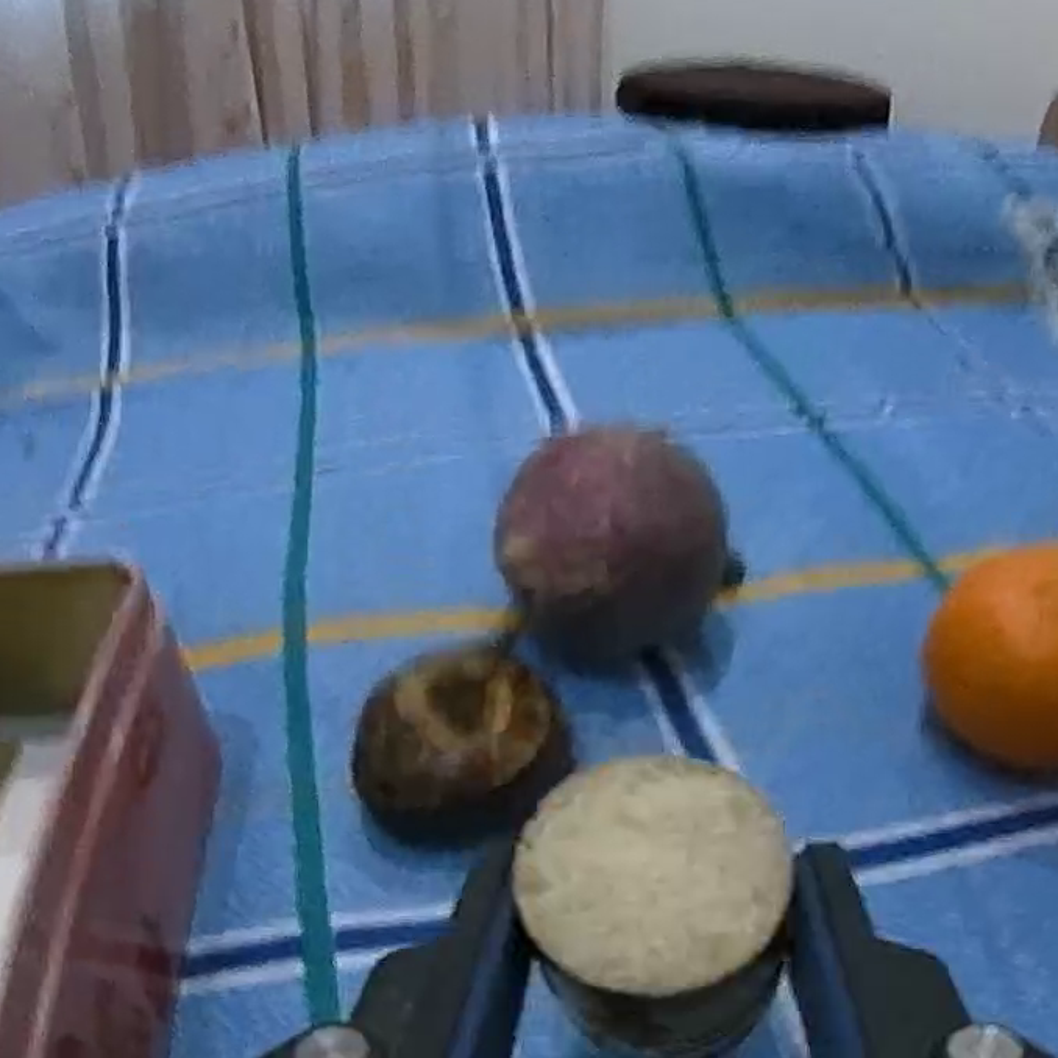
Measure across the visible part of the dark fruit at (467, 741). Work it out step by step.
True size ~ 4.1 cm
Edge pixels: (351, 773), (564, 715)
Apparent size = sqrt((564 - 351)**2 + (773 - 715)**2) = 221 px
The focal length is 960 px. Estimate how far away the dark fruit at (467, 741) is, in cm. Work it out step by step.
Depth = focal length * true size / apparent size = 960 * 4.1 / 221 = 17.8 cm
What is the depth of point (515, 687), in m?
0.175
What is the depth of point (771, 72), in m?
1.979
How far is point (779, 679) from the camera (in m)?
0.205
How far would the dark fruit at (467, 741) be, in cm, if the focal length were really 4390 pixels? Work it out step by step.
Depth = focal length * true size / apparent size = 4390 * 4.1 / 221 = 81.4 cm
